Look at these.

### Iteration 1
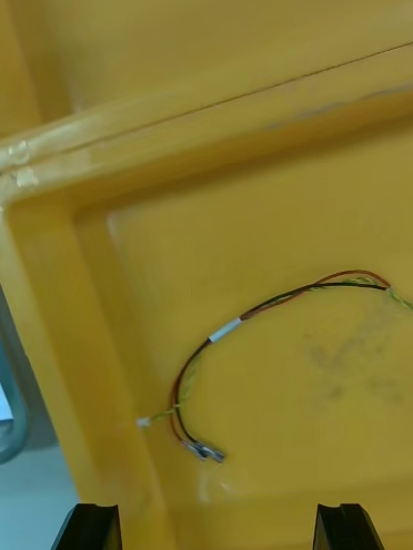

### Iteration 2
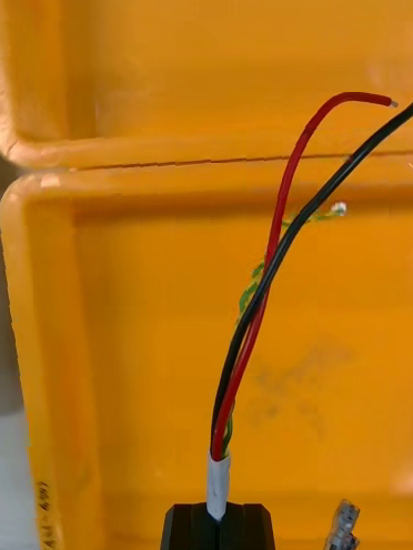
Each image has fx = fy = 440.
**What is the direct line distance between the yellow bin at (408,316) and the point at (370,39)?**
188 mm

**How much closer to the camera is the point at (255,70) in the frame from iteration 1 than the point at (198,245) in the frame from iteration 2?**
121 mm

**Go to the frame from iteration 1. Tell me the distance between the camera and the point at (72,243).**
283 mm

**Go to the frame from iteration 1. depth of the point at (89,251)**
290 mm

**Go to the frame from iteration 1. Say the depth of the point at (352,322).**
268 mm

